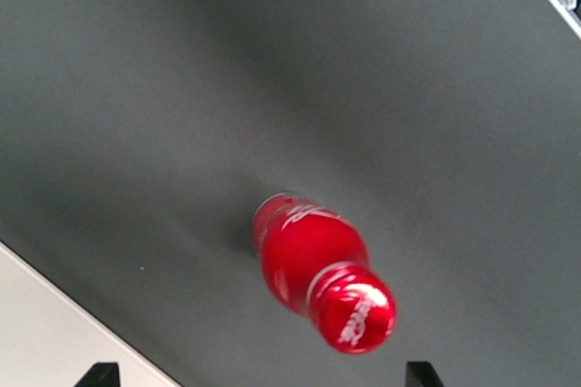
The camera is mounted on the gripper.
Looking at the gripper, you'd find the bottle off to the right in this shot.
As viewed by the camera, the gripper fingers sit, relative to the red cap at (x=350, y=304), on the left.
